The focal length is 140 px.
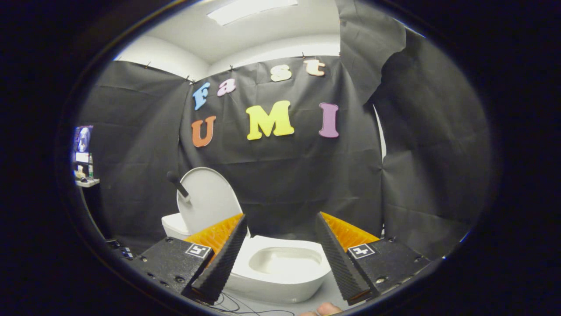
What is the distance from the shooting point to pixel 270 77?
1071 mm

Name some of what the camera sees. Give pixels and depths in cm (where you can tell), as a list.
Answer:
- toilet [281, 274]
- lid [206, 199]
- small shelf [88, 183]
- black cloth wall [284, 175]: 109.3 cm
- short dark handle [177, 184]: 35.4 cm

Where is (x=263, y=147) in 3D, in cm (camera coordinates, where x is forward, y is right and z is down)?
(111.7, -17.0, -11.1)

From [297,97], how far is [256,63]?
0.684m

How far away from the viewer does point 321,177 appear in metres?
1.043

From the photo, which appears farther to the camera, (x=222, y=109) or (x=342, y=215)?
(x=222, y=109)

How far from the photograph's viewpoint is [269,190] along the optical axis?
1.125m

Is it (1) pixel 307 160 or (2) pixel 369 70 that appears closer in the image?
(2) pixel 369 70

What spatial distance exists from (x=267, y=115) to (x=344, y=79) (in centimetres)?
75.1

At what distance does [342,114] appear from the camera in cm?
95.7

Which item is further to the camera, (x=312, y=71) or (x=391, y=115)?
(x=312, y=71)

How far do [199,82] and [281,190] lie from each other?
176.1 centimetres

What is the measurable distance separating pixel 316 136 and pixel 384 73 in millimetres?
714

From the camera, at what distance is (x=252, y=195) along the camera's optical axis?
116.0 centimetres

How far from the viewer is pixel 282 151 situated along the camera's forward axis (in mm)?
1086

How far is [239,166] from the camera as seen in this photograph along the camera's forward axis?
46.07 inches

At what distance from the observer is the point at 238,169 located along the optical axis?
3.850ft

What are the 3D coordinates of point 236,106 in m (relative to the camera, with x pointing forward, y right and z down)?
(1.149, -0.437, -0.552)
